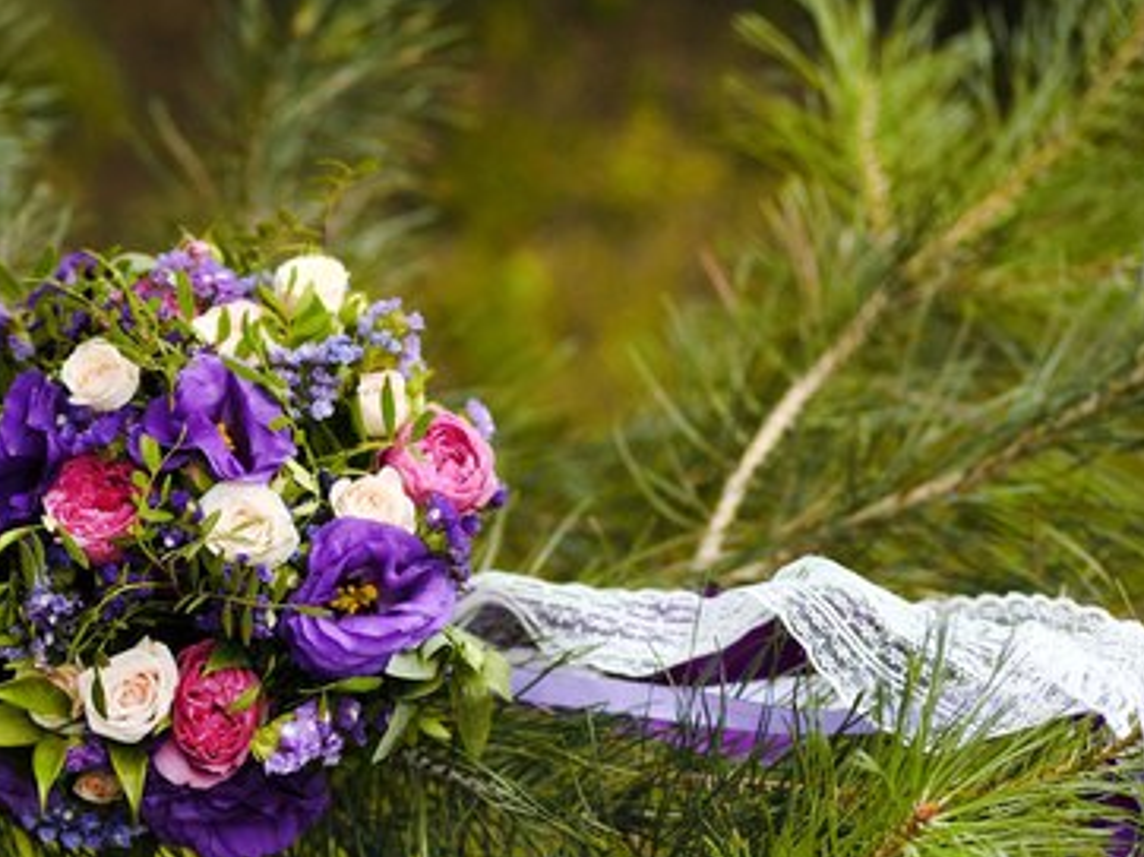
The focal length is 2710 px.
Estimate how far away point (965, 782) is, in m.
0.95
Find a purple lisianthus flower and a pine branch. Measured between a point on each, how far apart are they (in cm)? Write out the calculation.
Purple lisianthus flower: at (235, 811), depth ≈ 103.4 cm
Pine branch: at (927, 260), depth ≈ 138.6 cm
Gap across the image ≈ 42.5 cm
Depth gap = 138.6 − 103.4 = 35.2 cm
Distance = √(gap across the image² + depth gap²) = √(42.5² + 35.2²) = 55.2 cm
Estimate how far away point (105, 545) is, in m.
1.00
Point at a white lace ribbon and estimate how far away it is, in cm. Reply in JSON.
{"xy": [902, 659], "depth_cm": 102.6}
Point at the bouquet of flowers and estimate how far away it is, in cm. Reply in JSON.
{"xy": [191, 551], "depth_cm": 99.4}
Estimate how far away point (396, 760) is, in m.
1.06
